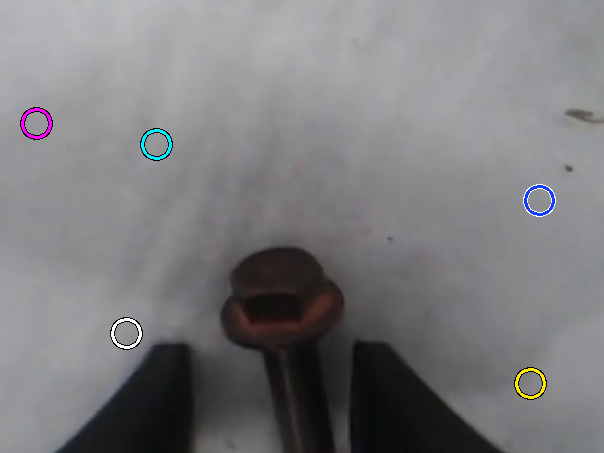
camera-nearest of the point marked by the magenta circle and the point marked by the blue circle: The point marked by the magenta circle.
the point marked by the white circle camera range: 115 mm.
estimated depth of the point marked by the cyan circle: 105 mm.
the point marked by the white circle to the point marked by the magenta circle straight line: 39 mm.
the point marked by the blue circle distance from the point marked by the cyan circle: 69 mm.
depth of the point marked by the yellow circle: 136 mm.
